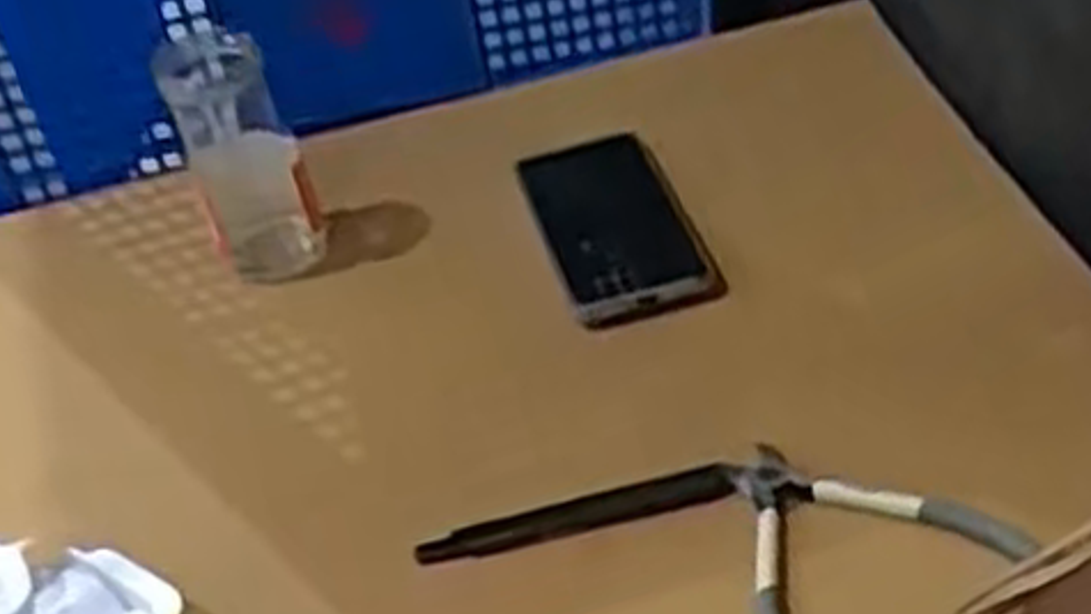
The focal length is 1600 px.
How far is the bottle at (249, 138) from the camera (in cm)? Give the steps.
Endpoints: (188, 28), (295, 278)
True size ~ 14.4 cm
Size in the image = sqrt((295 - 188)**2 + (278 - 28)**2) = 272 px
Depth = focal length * true size / size in the image = 1600 * 14.4 / 272 = 84.7 cm
